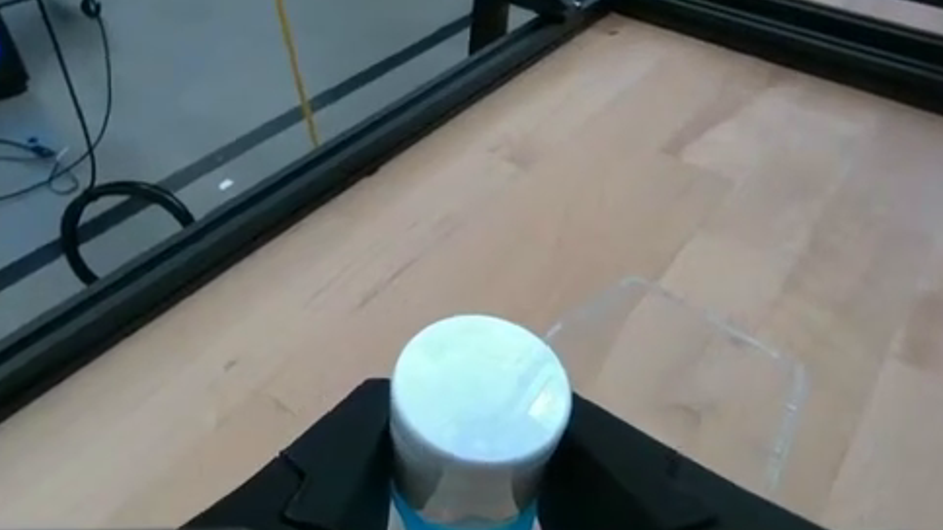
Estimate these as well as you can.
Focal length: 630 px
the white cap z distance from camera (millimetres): 86
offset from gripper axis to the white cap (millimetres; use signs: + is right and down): [1, -14]
